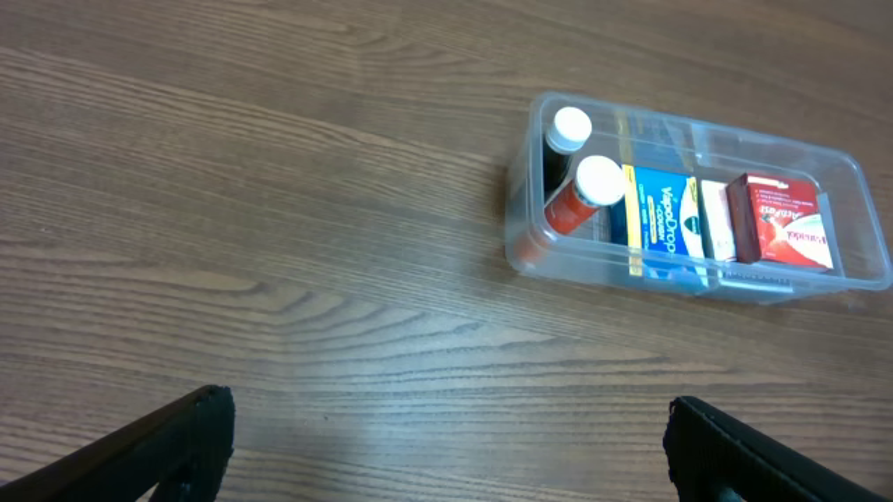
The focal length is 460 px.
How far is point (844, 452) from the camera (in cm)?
41.9
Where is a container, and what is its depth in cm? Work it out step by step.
Pixel: (662, 141)
Endpoints: (691, 294), (713, 124)
Size in pixels = √((713 − 691)² + (294 − 124)²) = 171 px
Actual size ≈ 15.0 cm
Depth = focal length × actual size / size in pixels = 460 × 15.0 / 171 = 40.4 cm
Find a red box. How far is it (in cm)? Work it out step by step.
Pixel: (773, 204)
Endpoints: (734, 230), (821, 216)
Size in pixels = √((821 − 734)² + (230 − 216)²) = 88 px
Actual size ≈ 7.7 cm
Depth = focal length × actual size / size in pixels = 460 × 7.7 / 88 = 40.2 cm
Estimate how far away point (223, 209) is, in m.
0.37
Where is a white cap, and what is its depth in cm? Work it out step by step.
Pixel: (568, 133)
Endpoints: (559, 153), (580, 108)
Size in pixels = √((580 − 559)² + (153 − 108)²) = 50 px
Actual size ≈ 3.6 cm
Depth = focal length × actual size / size in pixels = 460 × 3.6 / 50 = 33.1 cm
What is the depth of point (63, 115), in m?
0.37
